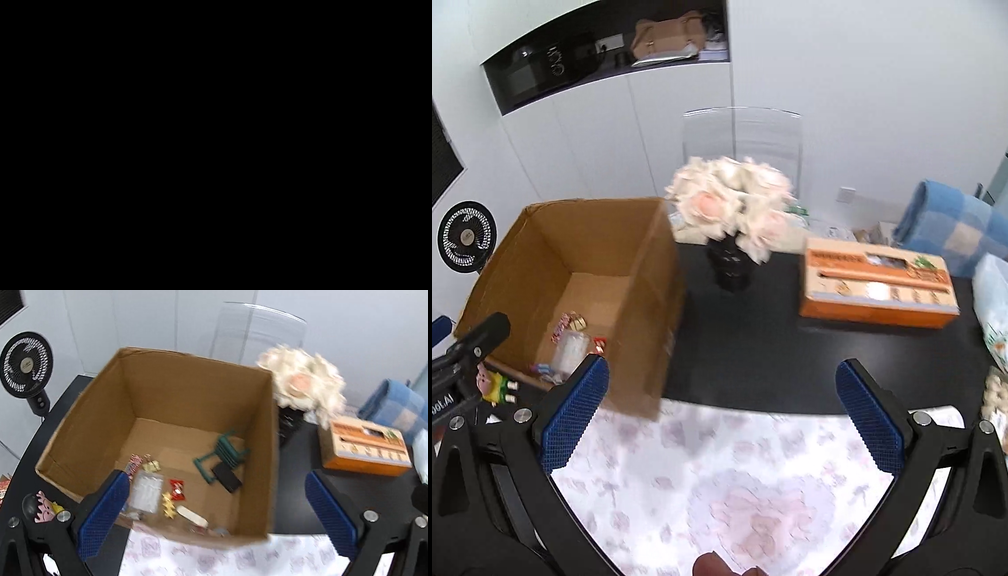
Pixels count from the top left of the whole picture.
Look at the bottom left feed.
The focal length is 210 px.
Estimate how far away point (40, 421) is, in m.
1.035
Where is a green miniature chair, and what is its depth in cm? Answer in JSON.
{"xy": [224, 454], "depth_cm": 41.4}
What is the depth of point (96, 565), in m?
0.267
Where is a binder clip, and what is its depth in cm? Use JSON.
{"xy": [152, 466], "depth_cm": 40.5}
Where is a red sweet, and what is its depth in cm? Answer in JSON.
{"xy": [177, 488], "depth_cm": 38.5}
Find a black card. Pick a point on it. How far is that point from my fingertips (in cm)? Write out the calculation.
Where the fingertips would meet: at (216, 465), depth ≈ 13.1 cm
Black card: at (228, 481), depth ≈ 40.5 cm
Forward = object depth − fingertip depth = 40.5 − 13.1 = 27.4 cm
Right of the fingertips ≈ 2.2 cm
Down from the fingertips ≈ 10.7 cm
Straight-line distance = √(forward² + right² + down²) = √(27.4² + 2.2² + 10.7²) = 29.5 cm
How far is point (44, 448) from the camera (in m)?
0.406
